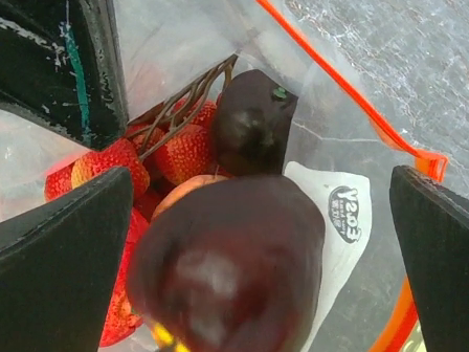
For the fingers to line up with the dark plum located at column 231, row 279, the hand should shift 0.010 metres to the left.
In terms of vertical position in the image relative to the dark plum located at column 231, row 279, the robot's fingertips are further up.
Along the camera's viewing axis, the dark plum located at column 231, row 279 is 0.150 metres out.
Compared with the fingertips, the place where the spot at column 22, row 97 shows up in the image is higher.
